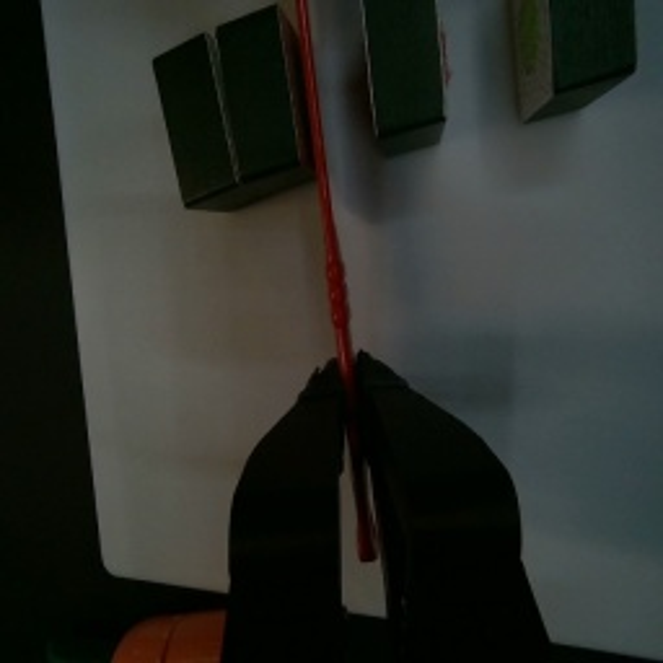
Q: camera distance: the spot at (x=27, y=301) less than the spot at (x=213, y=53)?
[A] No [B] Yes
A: A
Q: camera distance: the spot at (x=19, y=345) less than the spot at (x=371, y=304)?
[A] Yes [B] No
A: B
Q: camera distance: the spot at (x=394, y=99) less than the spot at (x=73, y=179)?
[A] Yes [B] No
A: A
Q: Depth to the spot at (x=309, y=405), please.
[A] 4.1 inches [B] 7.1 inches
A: A
